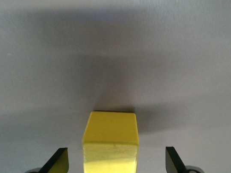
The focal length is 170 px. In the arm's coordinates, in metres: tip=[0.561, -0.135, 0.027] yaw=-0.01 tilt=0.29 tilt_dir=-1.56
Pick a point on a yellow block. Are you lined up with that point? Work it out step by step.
Yellow block: pixel (111, 145)
Where the gripper would land: (117, 150)
Gap right in the image ~ -0.003 m
Gap up in the image ~ 0.018 m
Image right, in the arm's axes = (cos(yaw), sin(yaw)) = (cos(-0.01), sin(-0.01)) = (1.000, -0.010)
Image up, in the arm's axes = (-sin(yaw), cos(yaw)) = (0.010, 1.000)
Move = gap right * image right + gap up * image up = -0.003 * (1.000, -0.010) + 0.018 * (0.010, 1.000) = (-0.003, 0.018) m
New position = tip + move = (0.561, -0.135) + (-0.003, 0.018) = (0.558, -0.117) m
Length of the move = sqrt((-0.003)**2 + 0.018**2) = 0.018 m
Lined up (within 0.02 m)? 0.018 < 0.02, so yes
